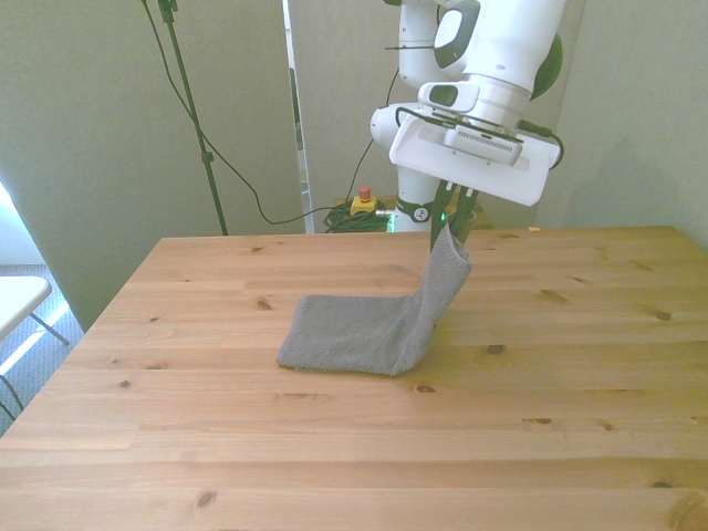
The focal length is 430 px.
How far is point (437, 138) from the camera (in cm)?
53.4
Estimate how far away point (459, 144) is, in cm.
53.3
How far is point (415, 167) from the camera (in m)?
0.546
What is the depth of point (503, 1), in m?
0.467
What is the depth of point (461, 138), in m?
0.531
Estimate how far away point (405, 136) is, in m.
0.534
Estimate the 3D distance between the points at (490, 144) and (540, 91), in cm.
14.1
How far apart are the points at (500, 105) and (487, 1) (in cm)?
12.2
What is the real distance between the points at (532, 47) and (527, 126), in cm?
9.1
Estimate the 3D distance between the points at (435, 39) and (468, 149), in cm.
17.2
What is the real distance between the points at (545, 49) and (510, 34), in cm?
4.7
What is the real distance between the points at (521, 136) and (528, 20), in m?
0.128
